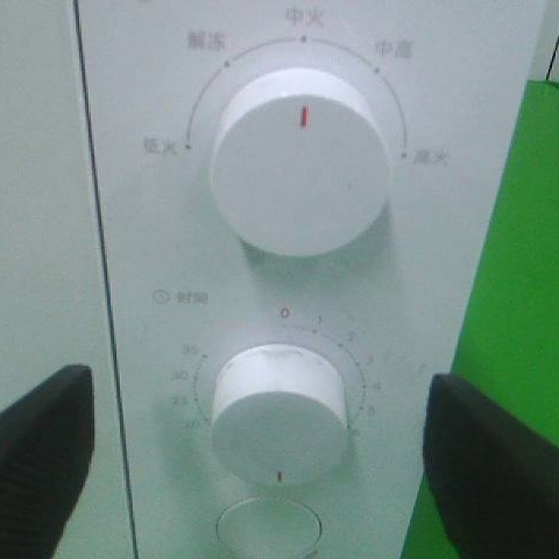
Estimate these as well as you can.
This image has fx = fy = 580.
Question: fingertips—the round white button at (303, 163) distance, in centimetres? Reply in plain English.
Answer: I estimate 5.1 cm.

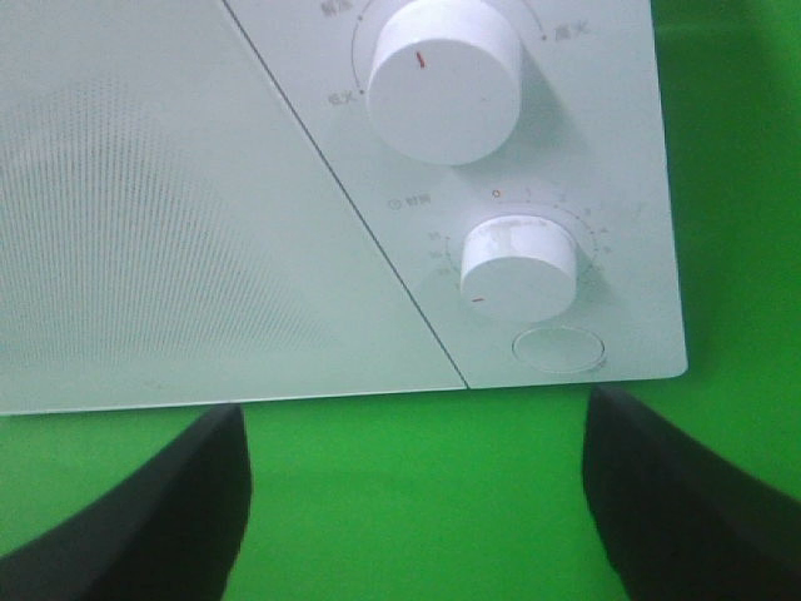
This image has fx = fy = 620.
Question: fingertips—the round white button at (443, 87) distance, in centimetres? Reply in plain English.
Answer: I estimate 7.8 cm.

